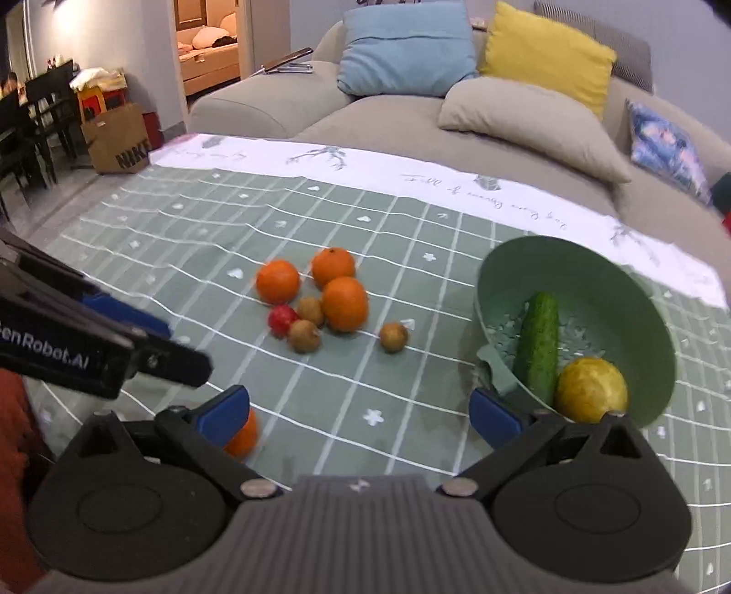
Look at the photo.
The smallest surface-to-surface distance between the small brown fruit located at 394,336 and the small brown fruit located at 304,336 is 50 millimeters.
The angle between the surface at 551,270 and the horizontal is 73°.
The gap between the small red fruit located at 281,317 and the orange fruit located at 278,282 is 18 millimeters.
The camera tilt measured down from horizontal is 46°.
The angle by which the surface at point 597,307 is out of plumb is 17°.
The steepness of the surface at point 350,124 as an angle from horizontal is 4°.
